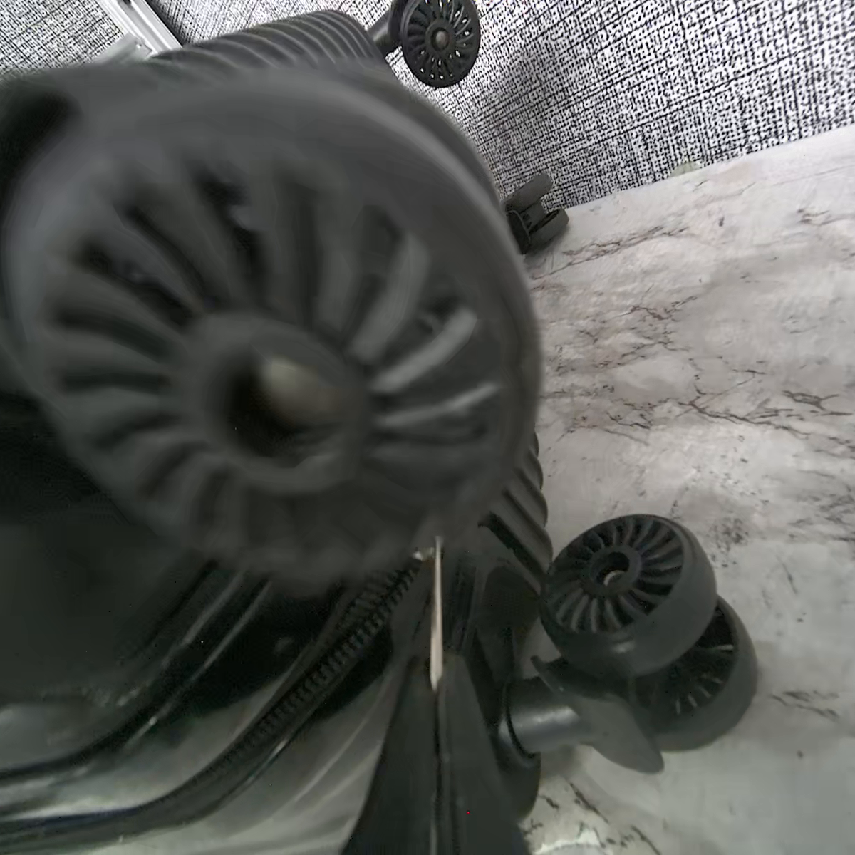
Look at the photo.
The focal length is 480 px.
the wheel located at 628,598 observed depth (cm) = 13
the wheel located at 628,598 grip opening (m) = 0.05
